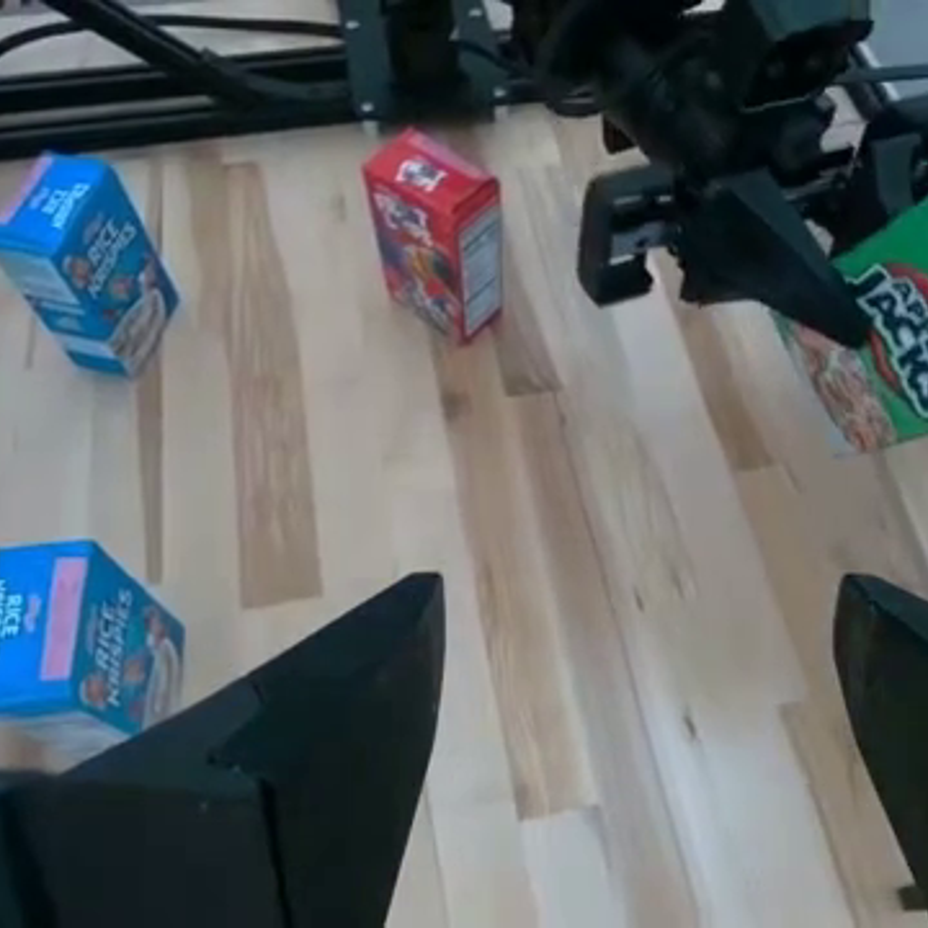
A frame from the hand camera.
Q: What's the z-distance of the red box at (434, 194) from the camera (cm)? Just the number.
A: 48.7
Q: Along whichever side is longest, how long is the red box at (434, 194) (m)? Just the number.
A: 0.133
